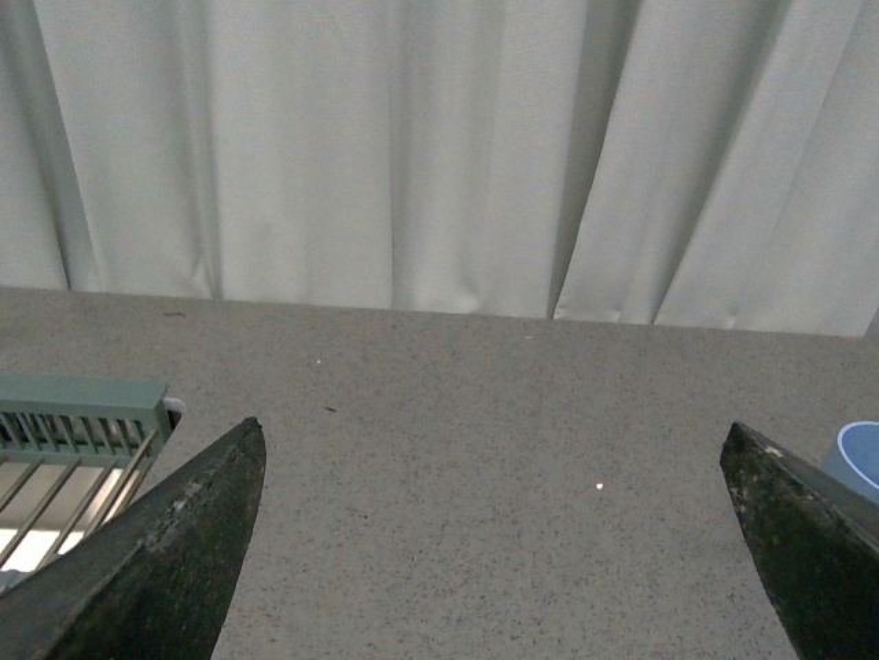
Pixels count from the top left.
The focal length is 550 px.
Shift needed to aim at the blue cup at (853, 457), excluding any forward motion in centimetres?
That's 28.2 centimeters right and 19.6 centimeters down.
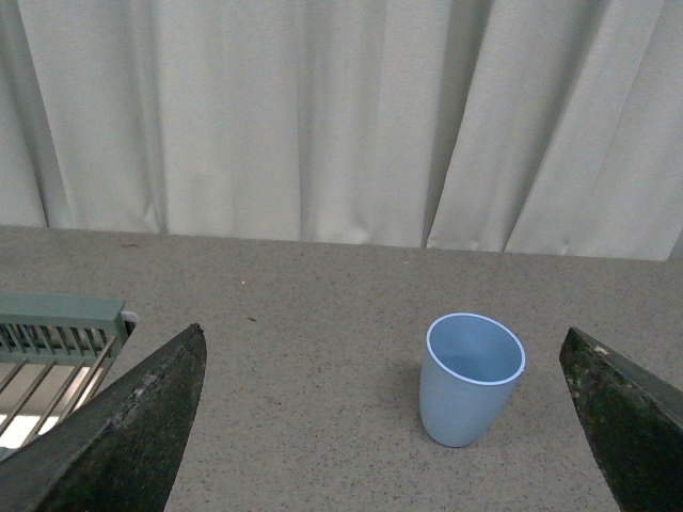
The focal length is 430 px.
Shift needed to aim at the blue cup at (475, 360), excluding any forward motion in centimetres?
That's 11.5 centimeters right and 20.8 centimeters down.
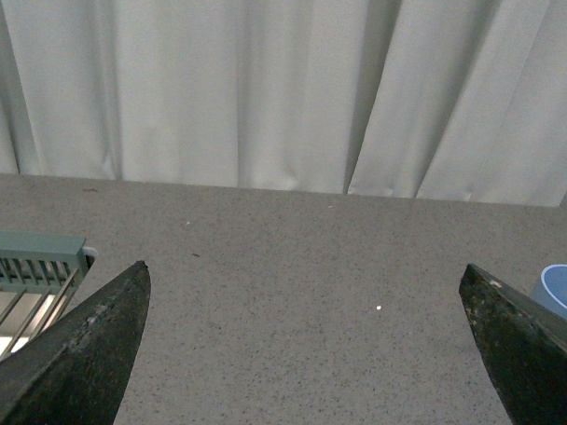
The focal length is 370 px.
Shift needed to aim at the blue cup at (549, 292), excluding any forward motion in centimetres?
That's 25.5 centimeters right and 17.6 centimeters down.
